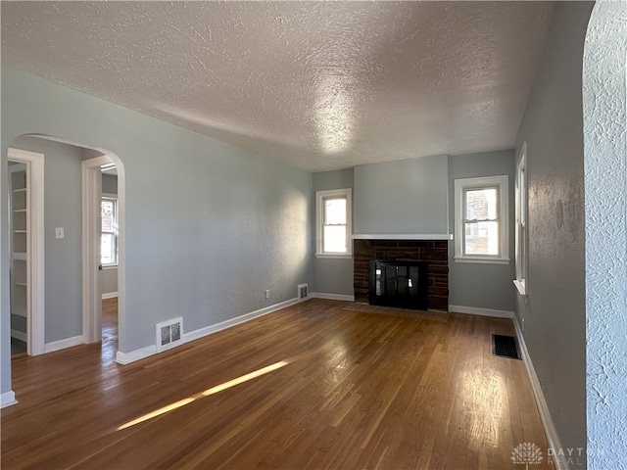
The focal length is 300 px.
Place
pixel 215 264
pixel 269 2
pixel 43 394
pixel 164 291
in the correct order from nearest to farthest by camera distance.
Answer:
pixel 269 2
pixel 43 394
pixel 164 291
pixel 215 264

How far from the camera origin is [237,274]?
14.0ft

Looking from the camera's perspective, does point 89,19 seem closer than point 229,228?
Yes

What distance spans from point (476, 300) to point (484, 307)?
0.15m

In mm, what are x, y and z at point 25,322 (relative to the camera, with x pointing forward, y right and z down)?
(3420, -3264, 995)

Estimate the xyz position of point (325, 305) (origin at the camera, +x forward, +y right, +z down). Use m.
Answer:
(5.43, 0.22, 1.26)

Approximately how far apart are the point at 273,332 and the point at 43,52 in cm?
338

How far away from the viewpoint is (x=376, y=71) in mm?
2293

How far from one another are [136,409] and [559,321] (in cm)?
272

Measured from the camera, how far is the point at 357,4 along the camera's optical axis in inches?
63.3

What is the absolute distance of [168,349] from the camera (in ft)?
10.9

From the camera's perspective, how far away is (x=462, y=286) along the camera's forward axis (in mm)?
4812

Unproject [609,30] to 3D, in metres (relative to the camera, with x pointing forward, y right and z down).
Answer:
(1.10, 1.08, -0.75)

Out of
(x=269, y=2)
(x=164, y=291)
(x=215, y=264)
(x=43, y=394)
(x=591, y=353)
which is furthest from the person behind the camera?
(x=215, y=264)

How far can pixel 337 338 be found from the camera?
3666mm

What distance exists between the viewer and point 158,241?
326cm

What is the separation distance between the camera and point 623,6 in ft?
3.41

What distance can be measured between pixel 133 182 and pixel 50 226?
1.21 meters

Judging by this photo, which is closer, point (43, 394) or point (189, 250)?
point (43, 394)

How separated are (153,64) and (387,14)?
1657 mm

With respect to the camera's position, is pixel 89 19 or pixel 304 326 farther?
pixel 304 326

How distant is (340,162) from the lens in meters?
5.25

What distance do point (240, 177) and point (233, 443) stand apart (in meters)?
3.34
